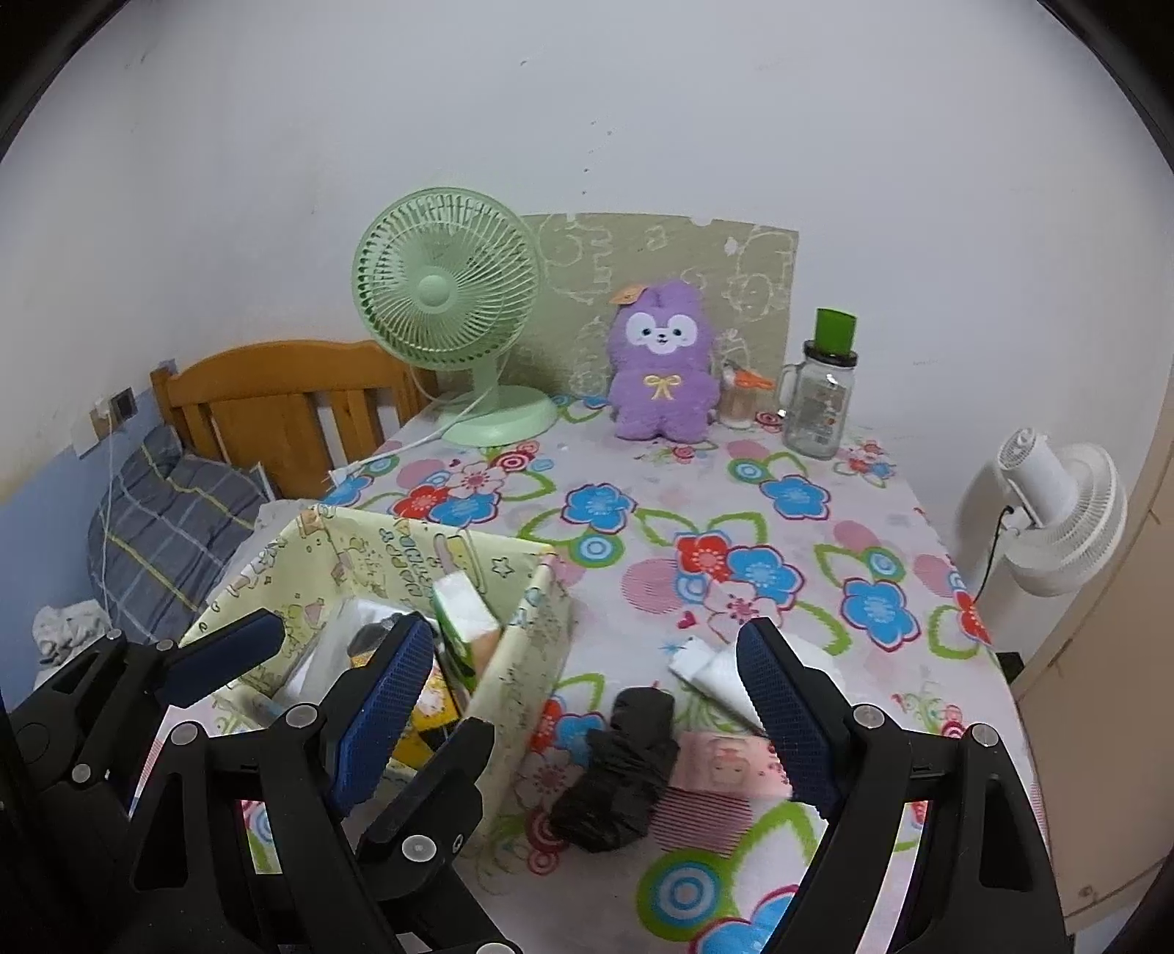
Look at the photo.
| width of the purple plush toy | 12.6 centimeters. |
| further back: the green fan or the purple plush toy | The purple plush toy. |
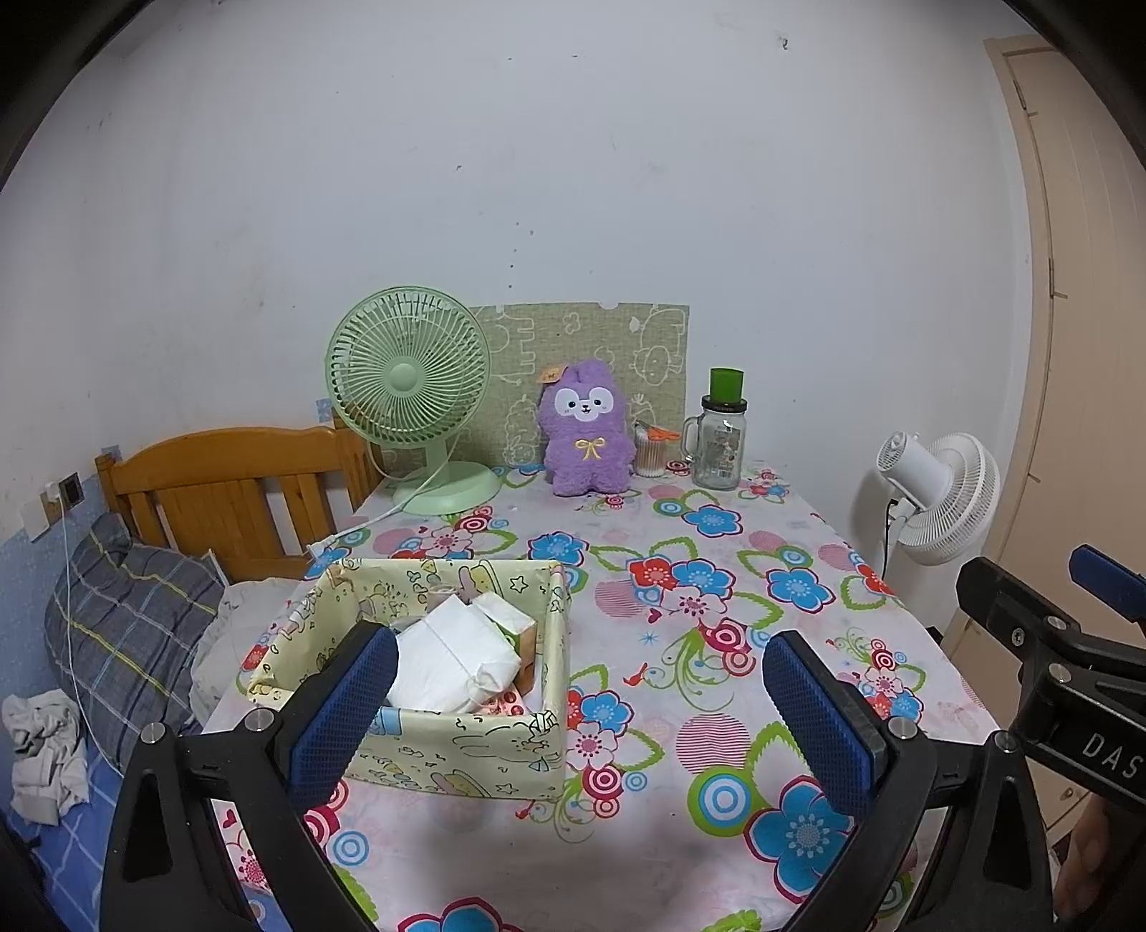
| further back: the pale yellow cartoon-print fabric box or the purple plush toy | The purple plush toy. |
